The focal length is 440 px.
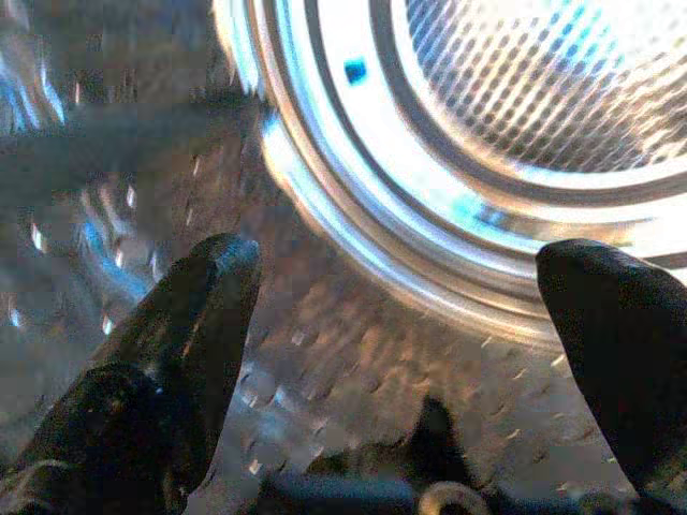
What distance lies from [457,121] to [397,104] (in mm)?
62

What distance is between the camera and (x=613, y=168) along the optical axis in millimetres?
383

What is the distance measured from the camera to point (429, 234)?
452 mm

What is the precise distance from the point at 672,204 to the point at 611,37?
5.85 inches

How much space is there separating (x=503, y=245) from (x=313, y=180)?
202mm

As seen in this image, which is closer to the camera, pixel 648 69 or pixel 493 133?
pixel 648 69

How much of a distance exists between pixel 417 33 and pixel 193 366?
416mm

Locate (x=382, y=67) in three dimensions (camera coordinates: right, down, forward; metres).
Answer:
(0.038, -0.180, 0.421)

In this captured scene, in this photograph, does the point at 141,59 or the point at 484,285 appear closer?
the point at 141,59

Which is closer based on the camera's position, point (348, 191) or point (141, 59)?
point (141, 59)

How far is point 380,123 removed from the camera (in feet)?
1.445

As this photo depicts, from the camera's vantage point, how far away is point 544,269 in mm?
101

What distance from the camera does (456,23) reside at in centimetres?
38.9

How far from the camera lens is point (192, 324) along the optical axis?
0.065 meters

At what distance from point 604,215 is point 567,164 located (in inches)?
2.25

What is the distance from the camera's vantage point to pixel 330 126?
1.431 ft

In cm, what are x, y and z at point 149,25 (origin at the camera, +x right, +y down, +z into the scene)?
(-16.2, -19.1, 36.3)

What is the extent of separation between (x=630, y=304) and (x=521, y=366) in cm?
33.7

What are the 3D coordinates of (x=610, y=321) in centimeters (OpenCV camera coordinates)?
(4.7, 1.2, 7.7)

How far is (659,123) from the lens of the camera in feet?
1.168

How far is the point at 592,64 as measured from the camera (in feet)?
1.179
